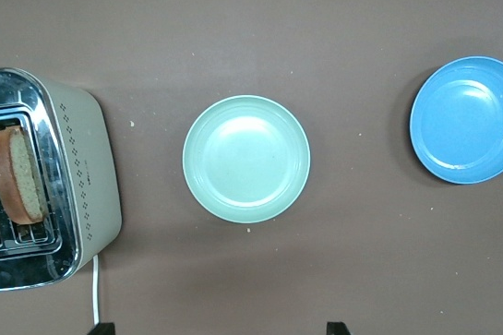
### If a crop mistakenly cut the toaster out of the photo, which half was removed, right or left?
left

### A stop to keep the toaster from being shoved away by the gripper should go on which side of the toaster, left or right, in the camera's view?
left

